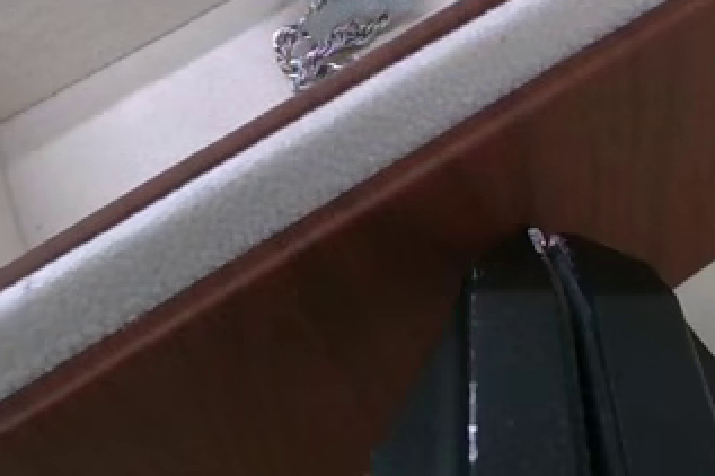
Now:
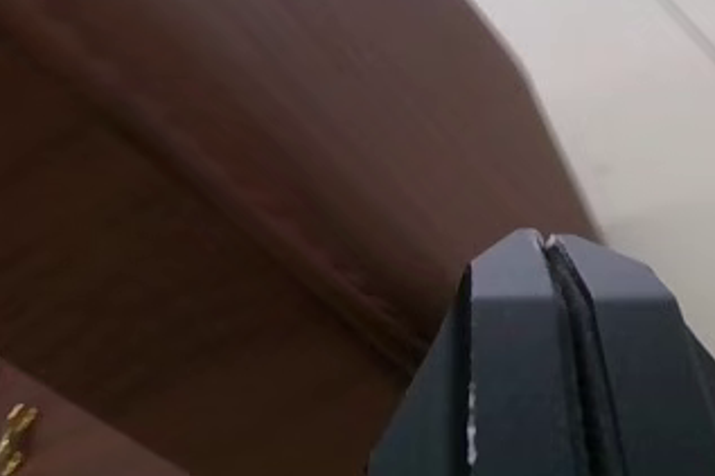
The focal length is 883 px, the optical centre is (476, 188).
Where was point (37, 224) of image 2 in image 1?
moved
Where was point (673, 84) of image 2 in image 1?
out of view
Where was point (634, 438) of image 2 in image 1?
on the gripper
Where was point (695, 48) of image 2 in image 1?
out of view
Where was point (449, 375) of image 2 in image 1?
on the gripper
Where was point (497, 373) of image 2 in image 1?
on the gripper
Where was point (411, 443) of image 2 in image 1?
on the gripper
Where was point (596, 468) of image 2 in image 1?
on the gripper
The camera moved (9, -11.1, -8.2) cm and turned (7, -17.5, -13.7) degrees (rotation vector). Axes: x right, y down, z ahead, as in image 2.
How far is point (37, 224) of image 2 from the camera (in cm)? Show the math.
In image 1: it moved, so can't triangulate
Depth ≈ 8.4 cm
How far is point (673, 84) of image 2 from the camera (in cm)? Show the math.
In image 1: out of view, so can't triangulate
Depth ≈ 40.2 cm
